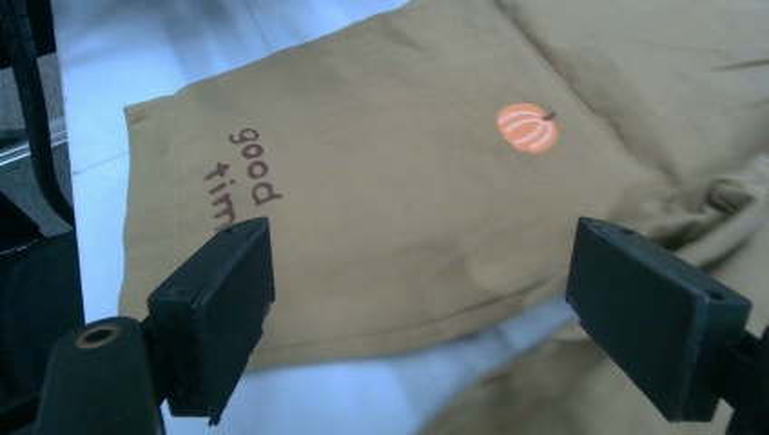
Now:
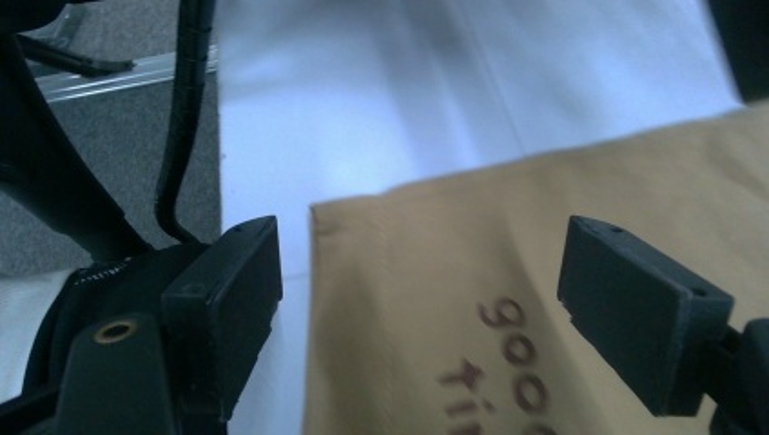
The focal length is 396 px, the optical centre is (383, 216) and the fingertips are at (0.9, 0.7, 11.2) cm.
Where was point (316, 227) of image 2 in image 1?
[128, 120]
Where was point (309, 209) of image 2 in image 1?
[123, 111]
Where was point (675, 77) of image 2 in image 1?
out of view
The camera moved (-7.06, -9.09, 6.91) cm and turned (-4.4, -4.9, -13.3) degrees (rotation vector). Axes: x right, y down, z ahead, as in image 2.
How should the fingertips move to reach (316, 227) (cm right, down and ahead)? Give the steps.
Match in image 1: (128, 120)
Lens distortion: small
Without the rotation = (128, 120) rotated by (4.4, 4.9, 13.3) degrees = (198, 41)
Disparity in y = 41 - 227 = -186 px
Pixels from centre = 41 - 216 = -175 px
Depth = (focal length × move down - pixels from centre × move ahead) / disparity = (396 × (-9.09) - (-175) × 6.91) / (-186) = (-3599.64 - (-1209.25)) / (-186) = -2390.39 / (-186) = 12.9 cm
Right of the camera = (x - centre x) × depth / focal length = (316 - 383) × 12.9 / 396 = -2.2 cm
Down from the camera = (y - centre y) × depth / focal length = (227 - 216) × 12.9 / 396 = 0.4 cm
From the fingertips = (right, down, depth) - fingertips = (-2.2, 0.4, 12.9) - (0.9, 0.7, 11.2) = (-3.1, -0.3, 1.7) cm
Between the fingers? no
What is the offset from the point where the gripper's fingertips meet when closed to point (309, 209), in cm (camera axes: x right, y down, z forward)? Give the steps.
Match in image 1: (123, 111)
Lens distortion: small
Without the rotation = (123, 111) rotated by (4.4, 4.9, 13.3) degrees = (195, 31)
Disparity in y = 31 - 209 = -178 px
Pixels from centre = 31 - 216 = -185 px
Depth = (focal length × move down - pixels from centre × move ahead) / disparity = (396 × (-9.09) - (-185) × 6.91) / (-178) = (-3599.64 - (-1278.35)) / (-178) = -2321.29 / (-178) = 13.0 cm
Right of the camera = (x - centre x) × depth / focal length = (309 - 383) × 13.0 / 396 = -2.4 cm
Down from the camera = (y - centre y) × depth / focal length = (209 - 216) × 13.0 / 396 = -0.2 cm
From the fingertips = (right, down, depth) - fingertips = (-2.4, -0.2, 13.0) - (0.9, 0.7, 11.2) = (-3.3, -0.9, 1.8) cm
Between the fingers? no
